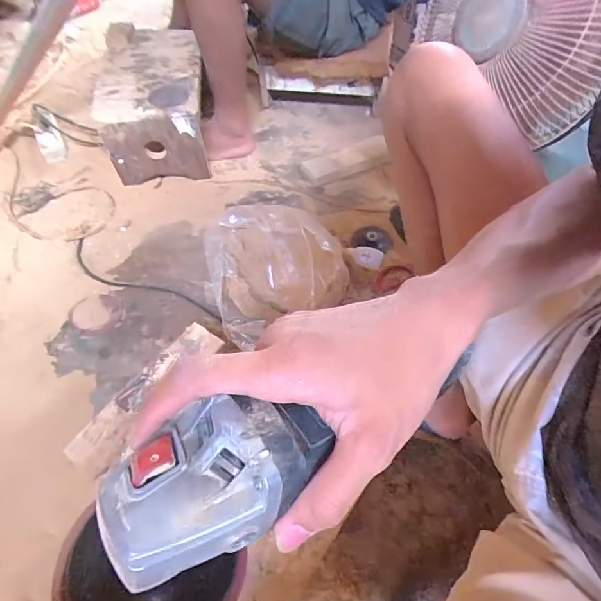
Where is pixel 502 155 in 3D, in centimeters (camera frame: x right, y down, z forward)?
(29.6, -21.3, 59.5)

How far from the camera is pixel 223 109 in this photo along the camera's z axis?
3.559 feet

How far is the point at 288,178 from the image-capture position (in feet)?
3.469

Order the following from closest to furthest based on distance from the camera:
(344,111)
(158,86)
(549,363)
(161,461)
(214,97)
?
1. (161,461)
2. (549,363)
3. (158,86)
4. (214,97)
5. (344,111)

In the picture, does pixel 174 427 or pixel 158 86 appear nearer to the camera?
pixel 174 427

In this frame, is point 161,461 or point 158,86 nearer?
point 161,461

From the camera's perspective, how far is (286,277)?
827 mm

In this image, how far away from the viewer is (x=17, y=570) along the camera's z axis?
0.580m

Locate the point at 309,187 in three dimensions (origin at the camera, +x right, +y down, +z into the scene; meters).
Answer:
(0.023, -0.282, 1.014)

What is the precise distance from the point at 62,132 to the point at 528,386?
3.975ft

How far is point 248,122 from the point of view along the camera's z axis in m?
1.140

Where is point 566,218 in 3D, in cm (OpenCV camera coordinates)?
(19.3, -5.9, 29.3)

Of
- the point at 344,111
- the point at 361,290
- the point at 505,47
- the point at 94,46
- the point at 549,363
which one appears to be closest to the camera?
the point at 549,363

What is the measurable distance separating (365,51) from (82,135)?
0.762m

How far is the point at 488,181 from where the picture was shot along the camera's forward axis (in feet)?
2.030

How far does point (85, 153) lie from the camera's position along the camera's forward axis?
1.075 m

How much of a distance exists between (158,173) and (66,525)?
0.765m

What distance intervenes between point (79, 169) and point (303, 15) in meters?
0.681

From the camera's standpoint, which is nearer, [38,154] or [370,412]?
[370,412]

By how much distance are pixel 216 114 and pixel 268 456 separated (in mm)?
1088

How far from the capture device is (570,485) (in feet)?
1.075

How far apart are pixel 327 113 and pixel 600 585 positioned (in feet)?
3.783

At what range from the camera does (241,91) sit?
1109 mm
